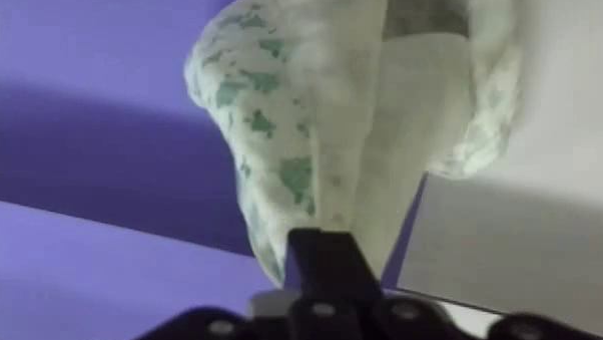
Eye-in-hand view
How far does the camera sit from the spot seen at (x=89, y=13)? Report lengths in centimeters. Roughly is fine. 40 centimeters.
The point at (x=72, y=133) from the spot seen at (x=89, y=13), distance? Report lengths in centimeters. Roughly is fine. 7 centimeters.
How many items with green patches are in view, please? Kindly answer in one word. One
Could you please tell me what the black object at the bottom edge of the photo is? It appears to be part of the gripper that the camera is mounted on.
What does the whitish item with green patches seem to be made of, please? It seems to be made of soft, thin fabric.
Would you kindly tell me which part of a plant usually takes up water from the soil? The roots
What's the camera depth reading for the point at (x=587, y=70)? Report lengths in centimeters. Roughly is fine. 43 centimeters.
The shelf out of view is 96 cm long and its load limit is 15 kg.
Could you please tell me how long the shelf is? The shelf is 96 cm long.
